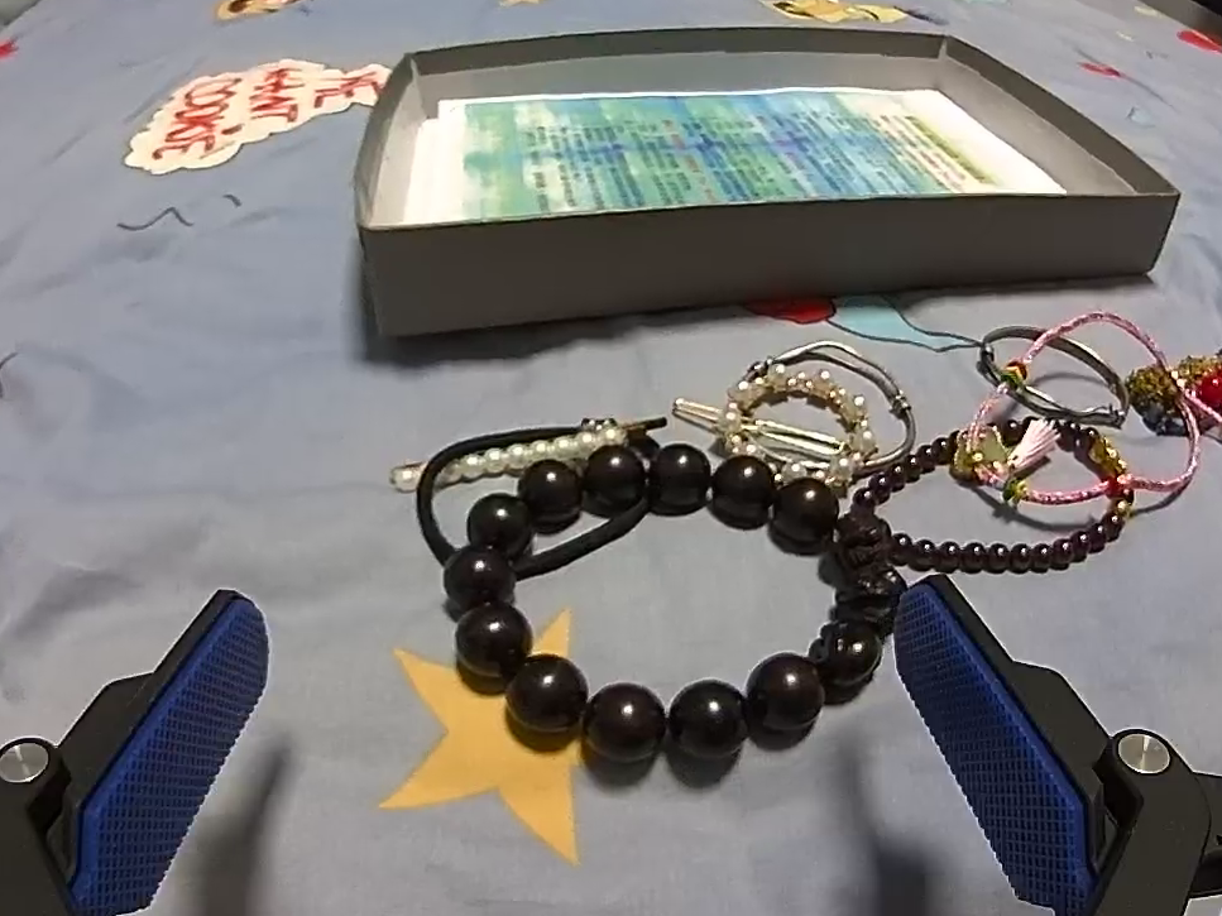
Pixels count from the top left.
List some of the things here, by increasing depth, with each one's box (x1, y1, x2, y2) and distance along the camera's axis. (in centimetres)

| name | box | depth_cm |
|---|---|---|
| black bead bracelet | [416, 430, 896, 764] | 12.8 |
| black bead bracelet | [832, 418, 1134, 584] | 14.8 |
| black hair tie | [414, 427, 651, 580] | 16.7 |
| pearl hair clip | [674, 342, 917, 491] | 20.7 |

